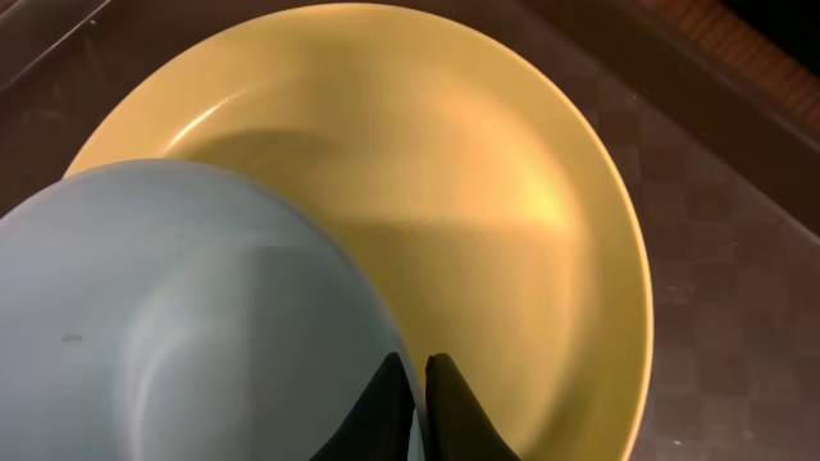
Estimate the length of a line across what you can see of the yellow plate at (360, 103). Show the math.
True size ≈ 17.6 cm
Edges: (188, 51), (651, 337)
Apparent size = √((651 − 188)² + (337 − 51)²) = 544 px
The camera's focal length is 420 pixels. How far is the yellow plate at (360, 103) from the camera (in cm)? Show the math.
Depth = focal length × true size / apparent size = 420 × 17.6 / 544 = 13.6 cm
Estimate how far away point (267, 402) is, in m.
0.128
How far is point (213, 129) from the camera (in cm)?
15.4
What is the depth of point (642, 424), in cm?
11.8
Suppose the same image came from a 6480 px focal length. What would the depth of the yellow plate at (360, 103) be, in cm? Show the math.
Depth = focal length × true size / apparent size = 6480 × 17.6 / 544 = 209.6 cm
